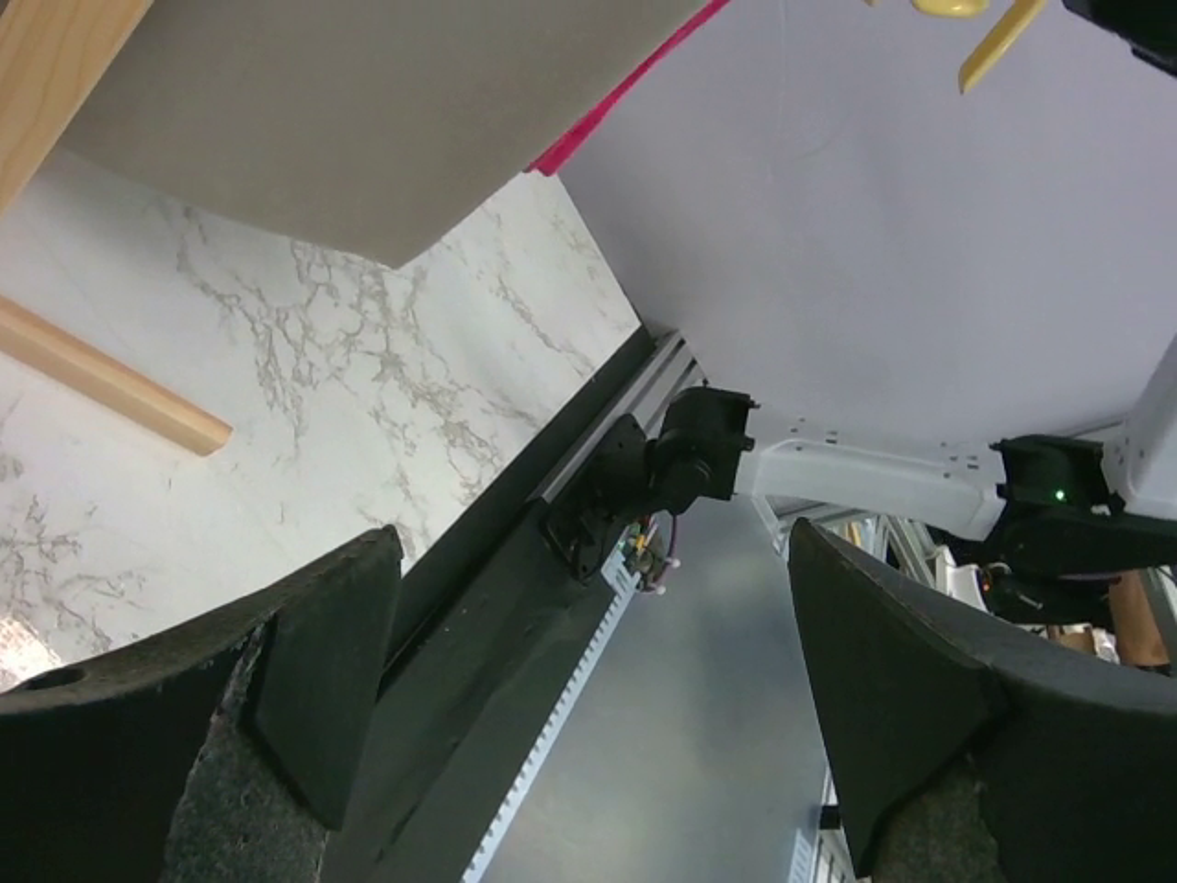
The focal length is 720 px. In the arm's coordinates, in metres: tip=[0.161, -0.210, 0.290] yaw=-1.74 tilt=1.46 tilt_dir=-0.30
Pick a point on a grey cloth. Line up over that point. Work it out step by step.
Grey cloth: pixel (341, 124)
Spot straight below the gripper: (92, 699)
Offset right in the image ≈ -0.026 m (measured parallel to the ground, though from here the point appears right of the landing spot)
Offset up in the image ≈ 0.213 m
Image right, in the arm's axes = (cos(yaw), sin(yaw)) = (cos(-1.74), sin(-1.74)) = (-0.168, -0.986)
Image up, in the arm's axes = (-sin(yaw), cos(yaw)) = (0.986, -0.168)
Move = offset right · image right + offset up · image up = -0.026 · (-0.168, -0.986) + 0.213 · (0.986, -0.168) = (0.214, -0.010) m
Goal = tip + move = (0.161, -0.210) + (0.214, -0.010) = (0.375, -0.220) m
Distance to move = √(0.214² + (-0.010)²) = 0.214 m
Lined up already (within 0.02 m)? 0.214 ≥ 0.02, so no
